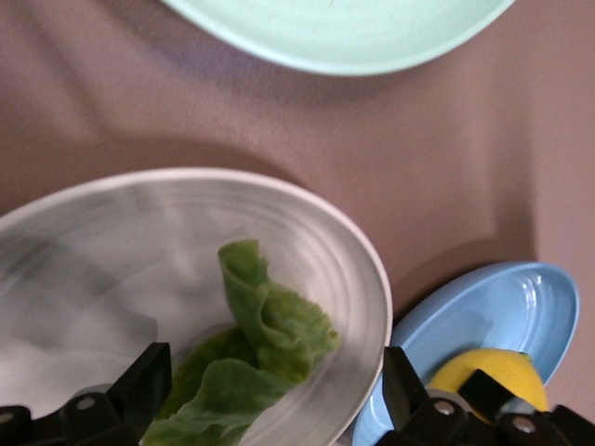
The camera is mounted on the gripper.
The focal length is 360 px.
Prompt: Give a pixel on a beige plate, and its distance along the optical axis in mm.
Response: (367, 279), 174 millimetres

Prompt: Please report the distance between the lens and the lettuce at (265, 339). Roughly is fine.
Response: 155 millimetres

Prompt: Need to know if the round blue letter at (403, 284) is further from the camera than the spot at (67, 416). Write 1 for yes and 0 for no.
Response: round blue letter not visible

